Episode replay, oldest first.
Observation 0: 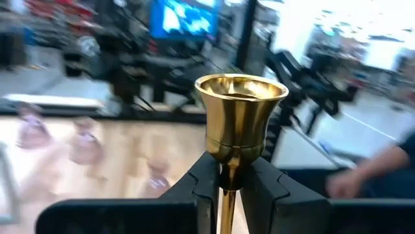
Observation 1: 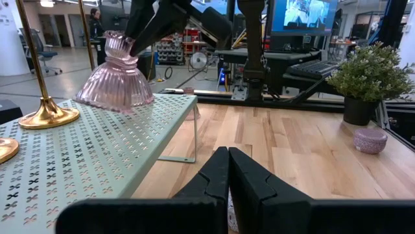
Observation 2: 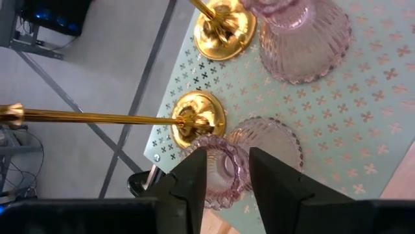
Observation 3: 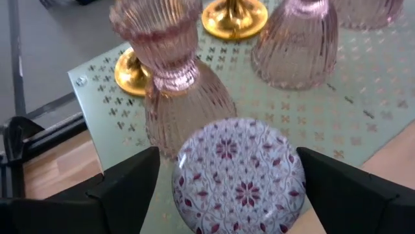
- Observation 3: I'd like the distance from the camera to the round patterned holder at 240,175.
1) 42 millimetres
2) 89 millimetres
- 2
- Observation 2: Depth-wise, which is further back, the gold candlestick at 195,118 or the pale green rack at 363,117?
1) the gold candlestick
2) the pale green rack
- 1
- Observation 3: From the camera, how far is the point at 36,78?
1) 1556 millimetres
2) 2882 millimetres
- 1
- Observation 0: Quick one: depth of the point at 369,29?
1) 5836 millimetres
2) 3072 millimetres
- 2
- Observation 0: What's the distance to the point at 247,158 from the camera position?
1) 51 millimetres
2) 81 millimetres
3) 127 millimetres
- 2
